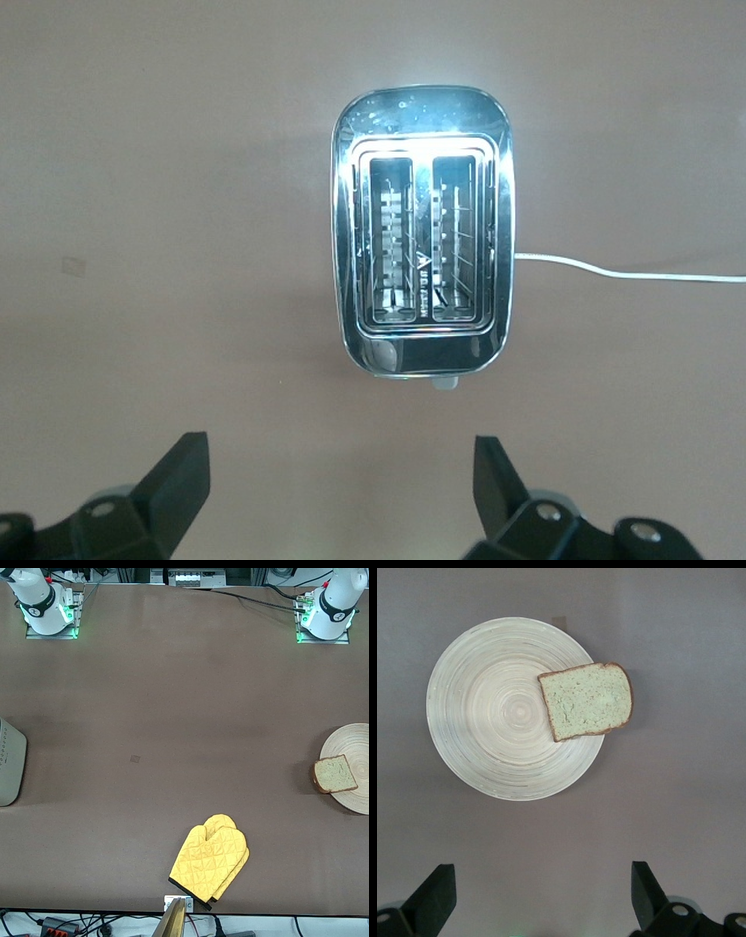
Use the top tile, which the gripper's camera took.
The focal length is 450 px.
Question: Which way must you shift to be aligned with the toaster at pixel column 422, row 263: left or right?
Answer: right

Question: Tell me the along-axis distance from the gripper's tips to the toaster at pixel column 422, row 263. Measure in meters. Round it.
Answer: That'd be 0.23 meters.

